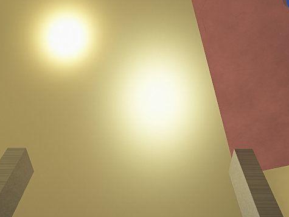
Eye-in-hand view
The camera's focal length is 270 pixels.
Query: So how far away from us is pixel x=130, y=109 in this picture?
Result: 46.4 centimetres.
Query: What is the direct line distance between pixel x=91, y=66 and pixel x=281, y=1?
Result: 28.5 centimetres.
Query: Pixel x=91, y=66 and pixel x=82, y=193: which is further from the camera?
Result: Pixel x=82, y=193.
Query: How much distance separates the camera from pixel x=75, y=28?
Result: 38.5 centimetres.
Query: distance camera pixel x=142, y=101
Result: 45.3 centimetres.
Query: What distance is pixel x=119, y=42 from the camera at?
Result: 39.4 centimetres.
Query: Checking: how far is pixel x=281, y=1 from my camera right now?
Result: 35.1 centimetres.
